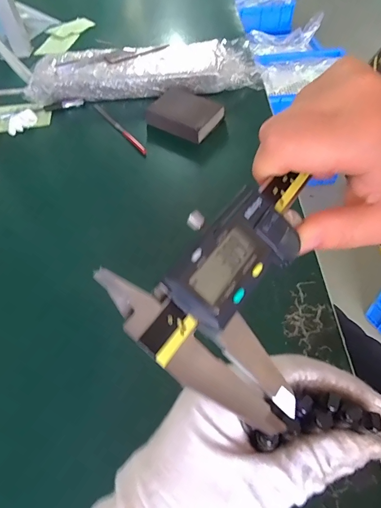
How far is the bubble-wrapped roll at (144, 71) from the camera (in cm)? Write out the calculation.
Opposite edges: (29, 80), (255, 63)
True span across the line of sight ~ 38.3 cm
Span in pixels = sqrt((255 - 29)**2 + (80 - 63)**2) = 227 px
Focal length ~ 360 px
Depth = focal length * true span / span in pixels = 360 * 38.3 / 227 = 60.7 cm
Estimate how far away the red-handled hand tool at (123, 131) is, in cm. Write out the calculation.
Opposite edges: (94, 103), (146, 154)
True span across the line of sight ~ 11.2 cm
Span in pixels = sqrt((146 - 94)**2 + (154 - 103)**2) = 73 px
Depth = focal length * true span / span in pixels = 360 * 11.2 / 73 = 55.2 cm
